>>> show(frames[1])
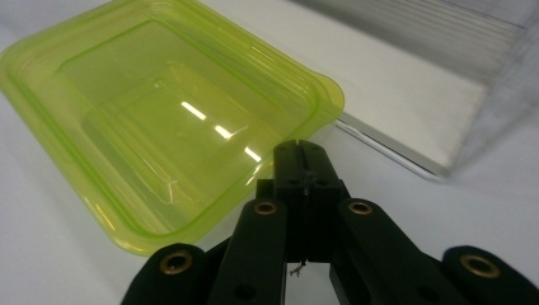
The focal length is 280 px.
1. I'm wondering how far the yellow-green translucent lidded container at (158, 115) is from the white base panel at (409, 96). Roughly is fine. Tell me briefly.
Just about 6 inches.
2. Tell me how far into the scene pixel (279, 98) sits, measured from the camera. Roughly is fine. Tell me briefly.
Roughly 7 inches from the viewpoint.
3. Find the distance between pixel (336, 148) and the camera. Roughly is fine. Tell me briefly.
Looks like 7 inches.
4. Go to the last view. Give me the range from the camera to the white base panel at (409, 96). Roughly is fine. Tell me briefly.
About 7 inches from the camera.
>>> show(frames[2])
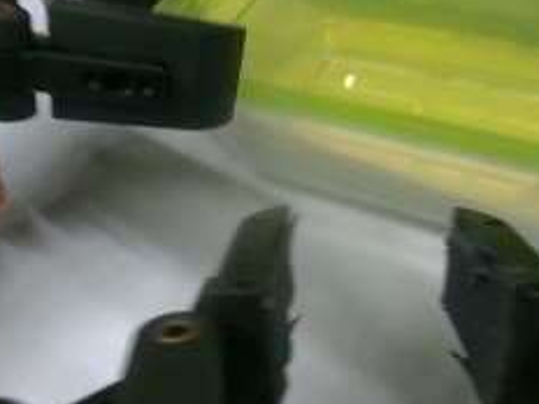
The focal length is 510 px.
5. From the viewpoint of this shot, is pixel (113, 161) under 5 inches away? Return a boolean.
false
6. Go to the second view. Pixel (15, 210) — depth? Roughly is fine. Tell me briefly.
Close to 9 inches.
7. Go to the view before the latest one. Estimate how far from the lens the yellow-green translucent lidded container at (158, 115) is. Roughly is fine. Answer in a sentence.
I'd say 7 inches.
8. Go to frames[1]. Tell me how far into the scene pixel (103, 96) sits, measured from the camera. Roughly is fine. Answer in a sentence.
It's roughly 8 inches from the lens.
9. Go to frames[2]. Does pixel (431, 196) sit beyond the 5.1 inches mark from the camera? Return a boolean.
true
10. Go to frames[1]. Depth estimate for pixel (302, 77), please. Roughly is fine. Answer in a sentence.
Pixel (302, 77) sits about 7 inches away.
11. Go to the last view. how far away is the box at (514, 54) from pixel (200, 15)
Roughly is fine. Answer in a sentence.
That's roughly 5 inches.
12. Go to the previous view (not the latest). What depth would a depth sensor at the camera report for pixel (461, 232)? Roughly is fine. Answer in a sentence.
It's about 6 inches away.
